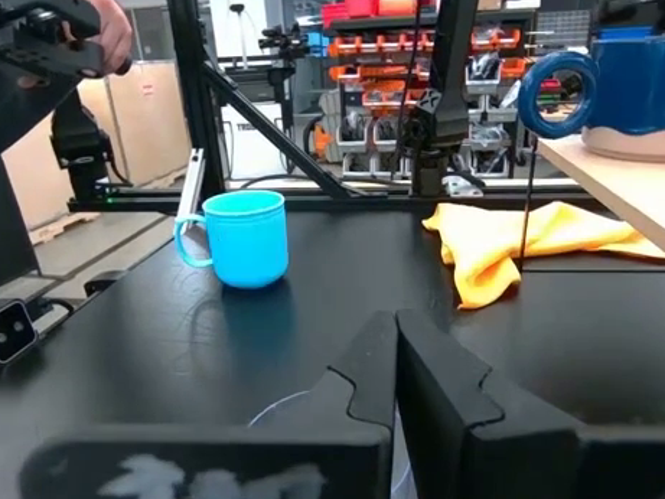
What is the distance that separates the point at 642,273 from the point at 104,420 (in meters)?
0.534

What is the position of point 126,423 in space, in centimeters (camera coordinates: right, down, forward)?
(-14.7, 12.4, 33.7)

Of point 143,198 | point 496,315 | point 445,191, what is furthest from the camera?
point 143,198

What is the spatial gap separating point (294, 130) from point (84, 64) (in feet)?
10.166

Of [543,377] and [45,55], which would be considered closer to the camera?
[543,377]

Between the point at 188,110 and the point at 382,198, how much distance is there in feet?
1.133

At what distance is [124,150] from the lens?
3483 mm

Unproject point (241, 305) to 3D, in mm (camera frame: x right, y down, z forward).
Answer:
(-94, 58, 491)

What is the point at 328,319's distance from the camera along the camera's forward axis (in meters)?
0.451

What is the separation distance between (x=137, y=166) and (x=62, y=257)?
102.3 cm

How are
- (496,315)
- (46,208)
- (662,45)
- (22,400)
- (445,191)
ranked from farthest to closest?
(46,208) > (445,191) > (496,315) > (22,400) > (662,45)

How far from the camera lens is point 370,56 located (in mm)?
2466

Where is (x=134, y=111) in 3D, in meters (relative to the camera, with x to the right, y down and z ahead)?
(-1.493, -1.044, 3.562)

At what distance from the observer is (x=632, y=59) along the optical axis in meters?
0.327

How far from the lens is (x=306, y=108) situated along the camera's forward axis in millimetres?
3447

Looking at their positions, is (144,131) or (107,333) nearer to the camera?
(107,333)

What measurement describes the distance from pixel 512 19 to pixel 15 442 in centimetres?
251.8

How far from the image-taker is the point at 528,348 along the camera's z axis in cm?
38.6

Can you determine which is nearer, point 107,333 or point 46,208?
point 107,333

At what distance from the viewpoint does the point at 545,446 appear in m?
0.037

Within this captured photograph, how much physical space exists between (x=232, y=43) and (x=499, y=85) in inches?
76.19

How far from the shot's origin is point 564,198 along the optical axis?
0.706 m

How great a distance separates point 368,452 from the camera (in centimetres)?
3.4
